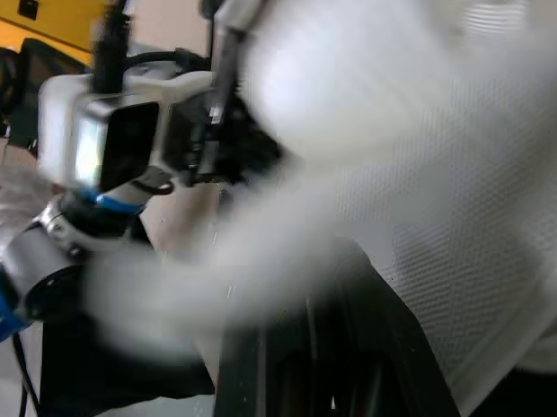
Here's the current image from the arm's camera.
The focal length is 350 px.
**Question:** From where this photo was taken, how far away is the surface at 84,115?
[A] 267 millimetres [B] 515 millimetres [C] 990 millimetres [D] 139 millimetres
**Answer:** D

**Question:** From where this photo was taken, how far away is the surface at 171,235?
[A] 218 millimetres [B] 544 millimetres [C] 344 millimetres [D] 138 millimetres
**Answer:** C

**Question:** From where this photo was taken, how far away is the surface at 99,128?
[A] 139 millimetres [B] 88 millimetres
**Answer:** A

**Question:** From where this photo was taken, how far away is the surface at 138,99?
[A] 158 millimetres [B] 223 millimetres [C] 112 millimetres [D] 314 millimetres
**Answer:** A

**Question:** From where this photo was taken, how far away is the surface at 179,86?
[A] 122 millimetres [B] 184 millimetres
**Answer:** B

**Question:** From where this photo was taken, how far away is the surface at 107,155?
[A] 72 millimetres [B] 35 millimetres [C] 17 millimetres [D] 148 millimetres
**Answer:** D

